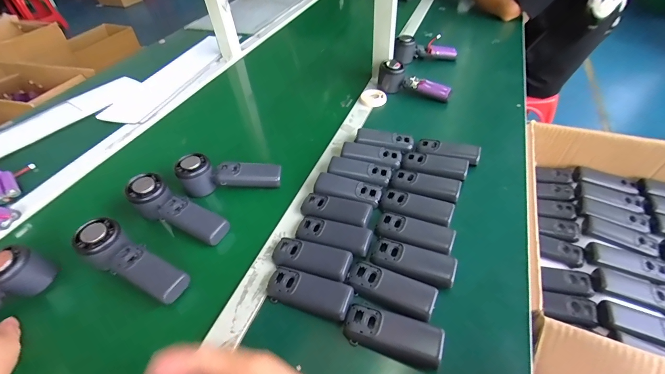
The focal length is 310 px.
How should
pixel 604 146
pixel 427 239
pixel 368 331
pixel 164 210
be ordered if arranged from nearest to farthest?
pixel 368 331 < pixel 427 239 < pixel 164 210 < pixel 604 146

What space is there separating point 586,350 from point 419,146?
353 millimetres

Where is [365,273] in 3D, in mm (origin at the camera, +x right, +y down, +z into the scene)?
(42, 107, 389)

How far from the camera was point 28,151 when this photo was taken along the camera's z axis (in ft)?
1.995

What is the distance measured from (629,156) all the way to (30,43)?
1.926 meters

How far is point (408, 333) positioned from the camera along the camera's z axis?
0.338 metres

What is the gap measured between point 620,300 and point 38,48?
1939mm

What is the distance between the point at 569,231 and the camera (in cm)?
55.0

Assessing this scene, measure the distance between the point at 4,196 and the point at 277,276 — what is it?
20.05 inches

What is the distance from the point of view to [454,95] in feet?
2.741

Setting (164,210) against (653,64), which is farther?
(653,64)

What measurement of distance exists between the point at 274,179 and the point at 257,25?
75.9cm

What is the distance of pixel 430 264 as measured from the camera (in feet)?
1.299

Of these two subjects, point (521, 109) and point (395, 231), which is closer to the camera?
point (395, 231)

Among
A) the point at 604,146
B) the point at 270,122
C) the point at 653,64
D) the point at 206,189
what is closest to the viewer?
the point at 206,189

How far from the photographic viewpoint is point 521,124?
0.631 m

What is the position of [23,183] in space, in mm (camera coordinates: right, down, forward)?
(-556, -6, 561)

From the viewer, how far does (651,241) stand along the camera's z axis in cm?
52.2

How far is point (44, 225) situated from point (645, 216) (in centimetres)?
103.9

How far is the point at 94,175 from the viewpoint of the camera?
22.98 inches

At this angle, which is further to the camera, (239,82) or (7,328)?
(239,82)

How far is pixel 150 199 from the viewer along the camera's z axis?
463 millimetres

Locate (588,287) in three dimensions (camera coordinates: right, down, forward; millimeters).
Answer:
(390, 154, 475)
